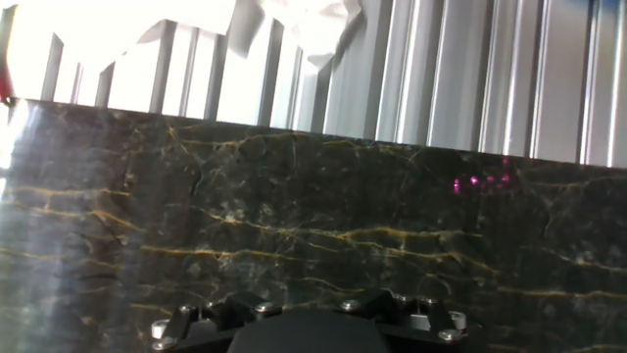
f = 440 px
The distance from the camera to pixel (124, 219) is 31.5 cm.
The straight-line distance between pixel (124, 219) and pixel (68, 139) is 7.0 cm.
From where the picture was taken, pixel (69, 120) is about 31.9 cm away.
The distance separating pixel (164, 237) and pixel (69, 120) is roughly 10.9 cm.
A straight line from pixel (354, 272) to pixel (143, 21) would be 23.7 cm long.
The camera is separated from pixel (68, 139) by 31.8 cm.
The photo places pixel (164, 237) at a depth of 31.4 cm.
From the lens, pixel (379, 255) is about 31.7 cm away.
